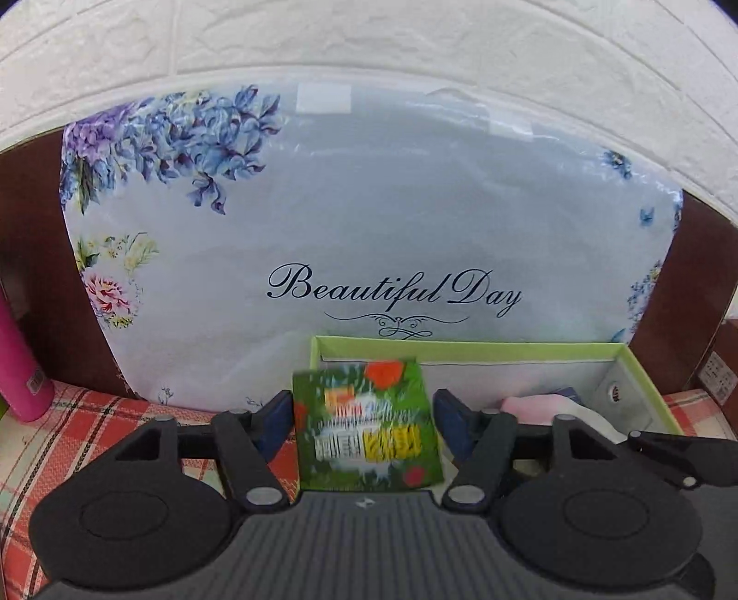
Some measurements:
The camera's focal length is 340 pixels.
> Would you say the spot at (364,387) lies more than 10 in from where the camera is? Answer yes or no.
No
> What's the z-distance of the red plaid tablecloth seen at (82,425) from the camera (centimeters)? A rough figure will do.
23 cm
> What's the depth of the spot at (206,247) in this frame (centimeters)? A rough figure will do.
19 cm
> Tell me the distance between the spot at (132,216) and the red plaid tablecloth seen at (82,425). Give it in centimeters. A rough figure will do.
21 cm
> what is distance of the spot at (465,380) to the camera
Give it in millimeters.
254 mm
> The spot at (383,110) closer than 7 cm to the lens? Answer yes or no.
No
